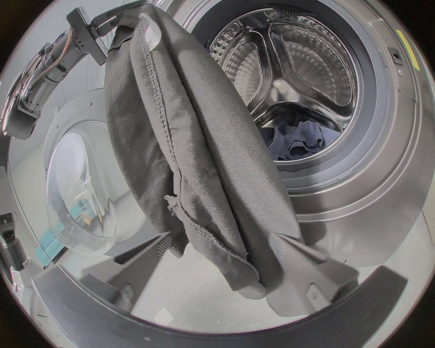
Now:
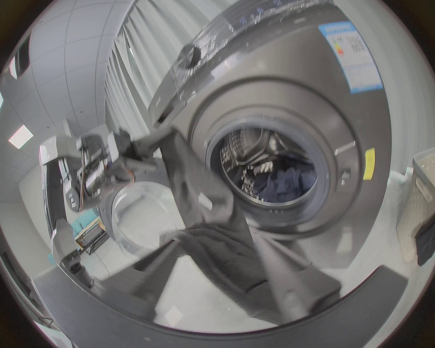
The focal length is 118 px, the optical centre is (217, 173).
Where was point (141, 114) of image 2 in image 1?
hidden
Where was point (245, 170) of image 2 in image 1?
hidden
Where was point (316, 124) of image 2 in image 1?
out of view
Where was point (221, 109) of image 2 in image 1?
out of view
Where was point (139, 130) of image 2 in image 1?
hidden
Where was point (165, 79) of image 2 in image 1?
out of view
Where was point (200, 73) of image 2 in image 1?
out of view
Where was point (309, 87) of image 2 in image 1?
out of view
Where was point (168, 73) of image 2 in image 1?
out of view
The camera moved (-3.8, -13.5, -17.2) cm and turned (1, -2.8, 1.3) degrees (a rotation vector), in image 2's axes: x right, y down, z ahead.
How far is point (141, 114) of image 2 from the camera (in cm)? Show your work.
In image 1: hidden, so can't triangulate
Depth by eye ≈ 111.4 cm
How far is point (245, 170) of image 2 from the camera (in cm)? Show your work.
In image 1: hidden, so can't triangulate
Depth by eye ≈ 65.3 cm
